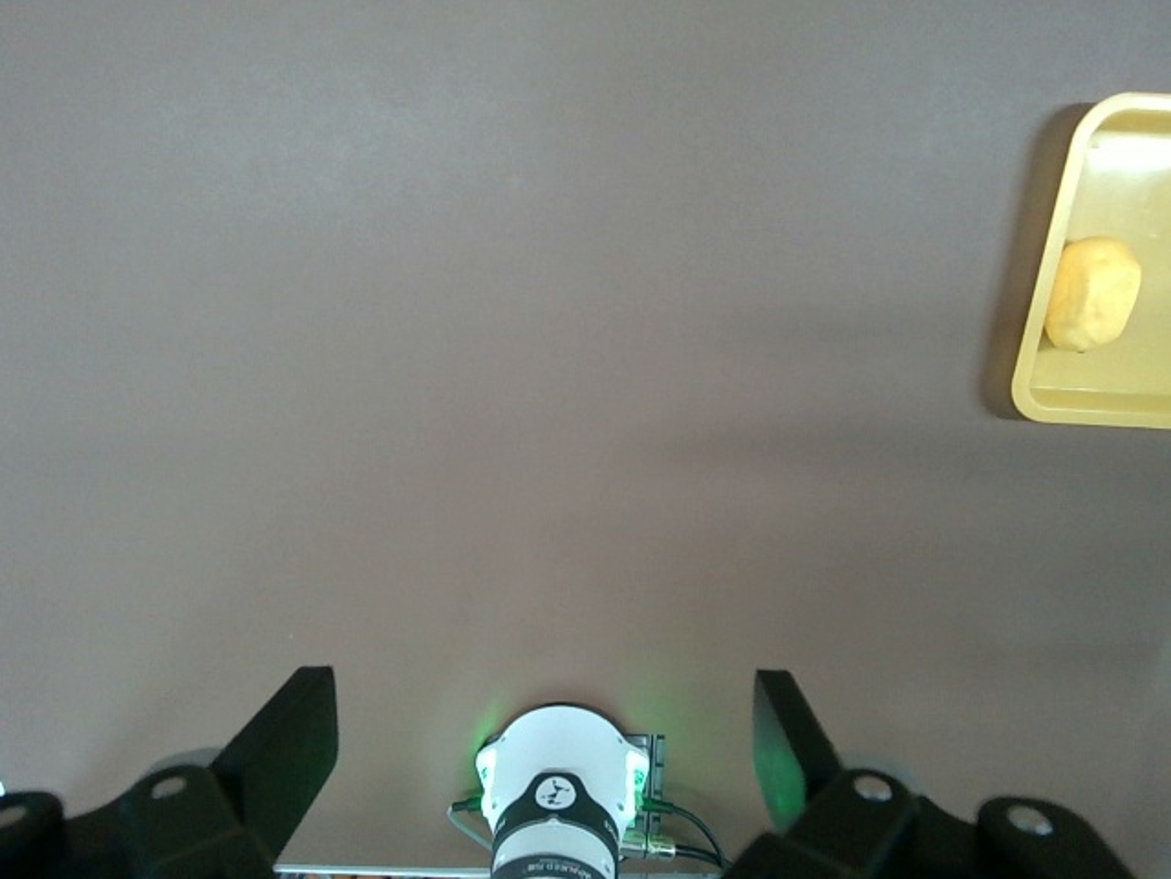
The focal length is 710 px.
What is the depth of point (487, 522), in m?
0.695
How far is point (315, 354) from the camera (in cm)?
65.0
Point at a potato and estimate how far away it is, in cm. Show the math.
Location: (1095, 293)
Endpoints: (1080, 351), (1108, 238)
Size in the image = √((1108 − 1080)² + (351 − 238)²) = 116 px
Real size ≈ 9.2 cm
Depth = focal length × real size ÷ size in the image = 710 × 9.2 ÷ 116 = 56.3 cm
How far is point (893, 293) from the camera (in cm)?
61.2
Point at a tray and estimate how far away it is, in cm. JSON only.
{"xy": [1052, 396], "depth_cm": 63.1}
